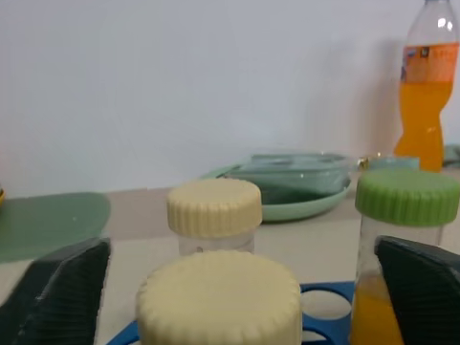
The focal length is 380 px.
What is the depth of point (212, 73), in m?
0.52
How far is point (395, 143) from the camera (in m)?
0.58
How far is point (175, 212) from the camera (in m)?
0.13
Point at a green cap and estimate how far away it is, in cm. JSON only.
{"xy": [396, 196], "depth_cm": 12.2}
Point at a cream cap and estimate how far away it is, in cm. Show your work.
Position in the image: (220, 312)
Edge pixels: (139, 329), (302, 315)
Size in pixels = √((302 - 139)² + (329 - 315)²) = 164 px
True size ≈ 3.2 cm
Distance from the camera = focal length × true size / size in pixels = 380 × 3.2 / 164 = 7.4 cm
